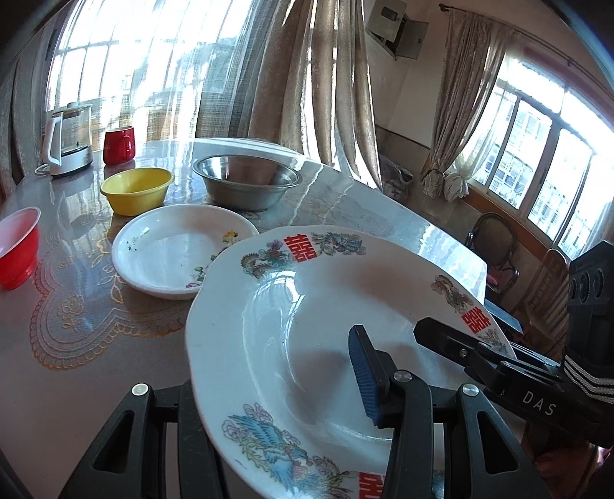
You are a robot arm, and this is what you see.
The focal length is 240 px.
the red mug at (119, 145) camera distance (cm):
35.4
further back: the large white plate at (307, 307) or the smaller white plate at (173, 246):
smaller white plate
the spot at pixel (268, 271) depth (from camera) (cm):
13.0
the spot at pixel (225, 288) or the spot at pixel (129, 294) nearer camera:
spot at pixel (225, 288)
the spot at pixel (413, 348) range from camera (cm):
14.7
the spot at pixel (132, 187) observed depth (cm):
28.2
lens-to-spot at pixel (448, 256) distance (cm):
42.4
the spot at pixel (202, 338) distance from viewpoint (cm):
7.9
